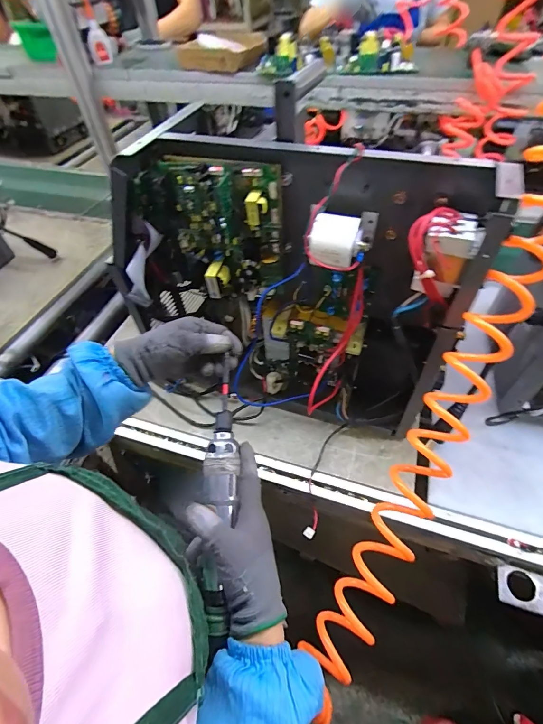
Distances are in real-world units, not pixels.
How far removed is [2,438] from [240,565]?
271mm

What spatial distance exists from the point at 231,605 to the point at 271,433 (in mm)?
349

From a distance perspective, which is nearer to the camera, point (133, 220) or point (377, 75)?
point (133, 220)

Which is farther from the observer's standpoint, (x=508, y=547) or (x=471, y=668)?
(x=471, y=668)

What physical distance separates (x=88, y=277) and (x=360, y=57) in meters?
0.84

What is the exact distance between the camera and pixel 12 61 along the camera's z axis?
2.804ft

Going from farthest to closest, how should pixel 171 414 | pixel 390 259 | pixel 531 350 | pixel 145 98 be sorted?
pixel 145 98, pixel 171 414, pixel 531 350, pixel 390 259

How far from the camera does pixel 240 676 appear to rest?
29.3 cm

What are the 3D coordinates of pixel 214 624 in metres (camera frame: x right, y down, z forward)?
(-0.054, 0.252, 0.335)

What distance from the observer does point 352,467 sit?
2.010ft

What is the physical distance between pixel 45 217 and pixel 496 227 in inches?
52.46

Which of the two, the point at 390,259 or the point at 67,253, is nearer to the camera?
the point at 390,259

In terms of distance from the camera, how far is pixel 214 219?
508mm

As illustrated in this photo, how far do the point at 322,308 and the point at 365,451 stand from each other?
268 mm

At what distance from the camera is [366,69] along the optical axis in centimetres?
72.4

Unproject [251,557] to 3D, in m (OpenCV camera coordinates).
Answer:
(-0.019, 0.188, 0.336)

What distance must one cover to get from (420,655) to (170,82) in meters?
1.58

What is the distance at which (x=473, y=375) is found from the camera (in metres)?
0.37

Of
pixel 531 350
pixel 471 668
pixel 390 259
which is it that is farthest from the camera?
pixel 471 668

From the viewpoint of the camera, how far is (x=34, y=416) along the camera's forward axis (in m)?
0.37

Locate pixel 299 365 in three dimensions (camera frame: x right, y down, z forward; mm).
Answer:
(51, 6, 636)

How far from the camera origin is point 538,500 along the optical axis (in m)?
0.57

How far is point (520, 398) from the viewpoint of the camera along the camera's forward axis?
61.7 centimetres
